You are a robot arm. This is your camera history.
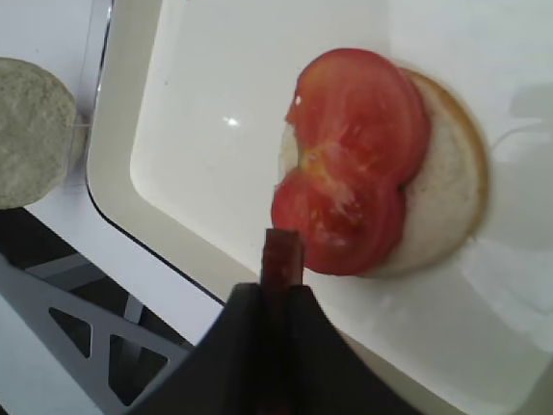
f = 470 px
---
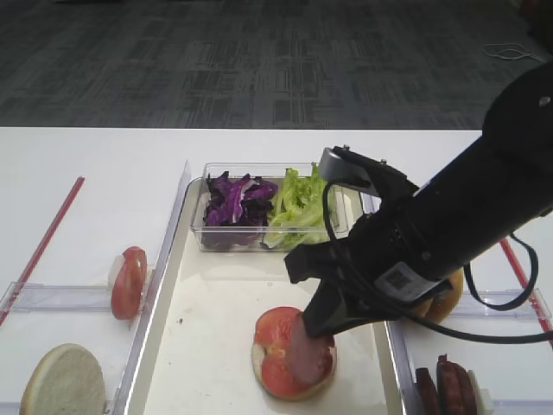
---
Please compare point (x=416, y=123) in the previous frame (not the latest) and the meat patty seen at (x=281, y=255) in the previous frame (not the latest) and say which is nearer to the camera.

The meat patty seen at (x=281, y=255) in the previous frame (not the latest).

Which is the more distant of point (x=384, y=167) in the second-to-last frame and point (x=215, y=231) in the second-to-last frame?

Point (x=215, y=231) in the second-to-last frame.

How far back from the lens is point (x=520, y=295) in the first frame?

18.2 centimetres.

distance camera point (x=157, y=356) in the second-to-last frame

50.7 centimetres.

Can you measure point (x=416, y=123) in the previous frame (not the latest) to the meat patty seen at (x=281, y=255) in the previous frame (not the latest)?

8.0 centimetres.

